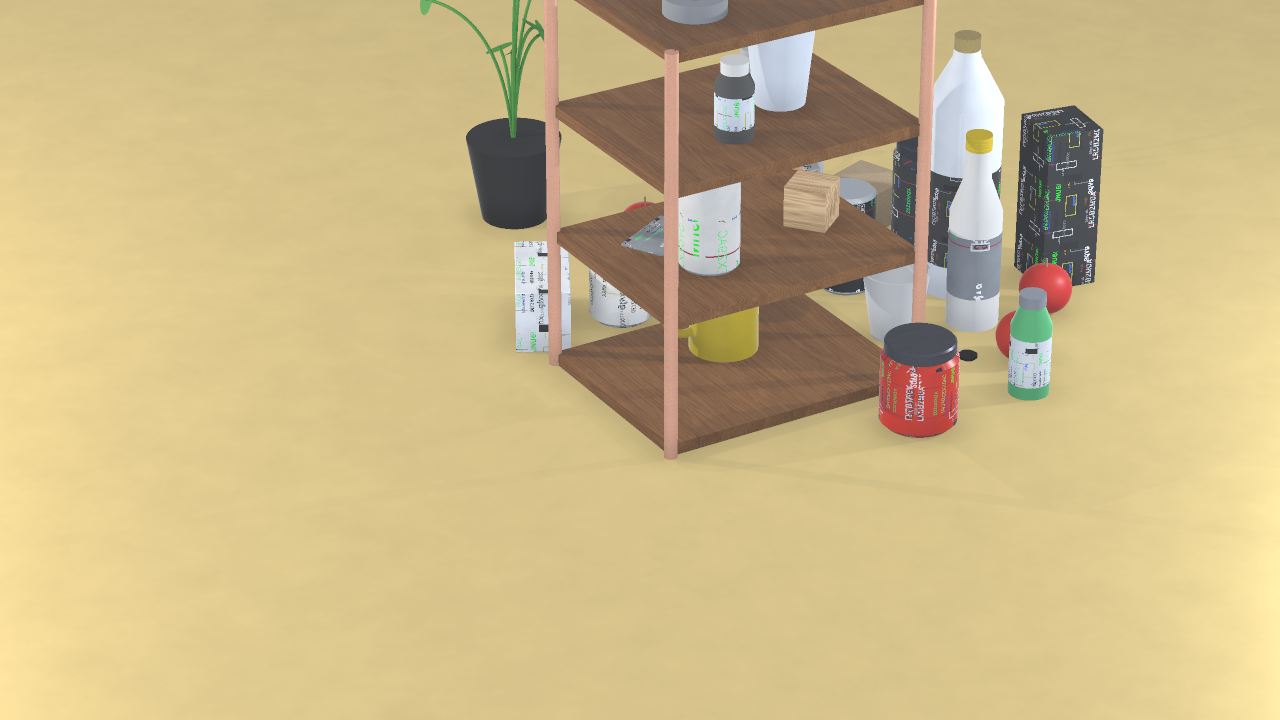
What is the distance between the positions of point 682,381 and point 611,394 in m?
0.083

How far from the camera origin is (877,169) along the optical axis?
456.7 centimetres

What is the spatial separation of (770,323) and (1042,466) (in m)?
0.413

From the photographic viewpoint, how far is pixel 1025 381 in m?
4.150

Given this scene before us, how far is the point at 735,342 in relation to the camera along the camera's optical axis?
13.784ft

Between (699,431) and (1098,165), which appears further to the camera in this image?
(1098,165)

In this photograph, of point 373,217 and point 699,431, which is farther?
point 373,217

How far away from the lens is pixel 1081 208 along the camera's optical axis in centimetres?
436.1

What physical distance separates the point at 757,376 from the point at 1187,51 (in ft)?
3.625

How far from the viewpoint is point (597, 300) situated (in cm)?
430.5

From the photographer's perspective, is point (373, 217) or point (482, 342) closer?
point (482, 342)

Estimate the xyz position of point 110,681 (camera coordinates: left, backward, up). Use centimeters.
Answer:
(50.8, -366.2, -30.9)

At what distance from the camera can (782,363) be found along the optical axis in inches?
165.68

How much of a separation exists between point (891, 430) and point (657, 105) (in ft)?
1.409

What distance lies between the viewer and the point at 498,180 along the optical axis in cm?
450.3

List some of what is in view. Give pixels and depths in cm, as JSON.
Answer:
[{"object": "jar", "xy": [919, 380], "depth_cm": 404.7}, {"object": "can", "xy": [710, 231], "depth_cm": 403.3}]

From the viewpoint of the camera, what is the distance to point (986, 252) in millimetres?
4259

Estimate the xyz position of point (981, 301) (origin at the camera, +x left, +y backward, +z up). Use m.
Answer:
(-0.384, -4.287, 0.066)
